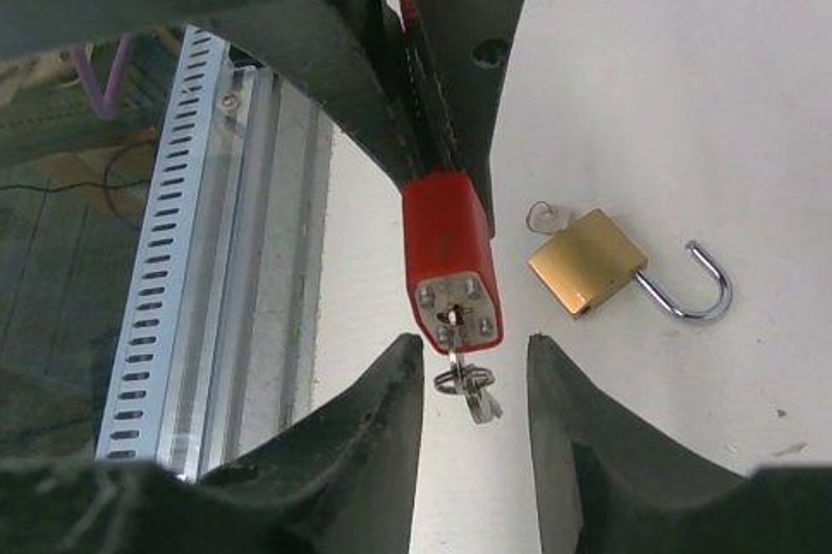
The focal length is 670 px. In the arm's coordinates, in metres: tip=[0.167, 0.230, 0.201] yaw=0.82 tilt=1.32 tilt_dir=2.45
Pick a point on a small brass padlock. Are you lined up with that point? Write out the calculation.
Small brass padlock: at (588, 260)
Spot straight below the gripper: (482, 358)
Error right in the image ≈ 0.021 m
Error up in the image ≈ 0.100 m
Image right, in the arm's axes = (cos(yaw), sin(yaw)) = (cos(0.82), sin(0.82)) = (0.682, 0.731)
Image up, in the arm's axes = (-sin(yaw), cos(yaw)) = (-0.731, 0.682)
Move = error right · image right + error up · image up = 0.021 · (0.682, 0.731) + 0.100 · (-0.731, 0.682) = (-0.059, 0.084) m
Target = tip + move = (0.167, 0.230) + (-0.059, 0.084) = (0.108, 0.314) m
Distance to move = √((-0.059)² + 0.084²) = 0.103 m
Lined up (within 0.02 m)? 0.103 ≥ 0.02, so no
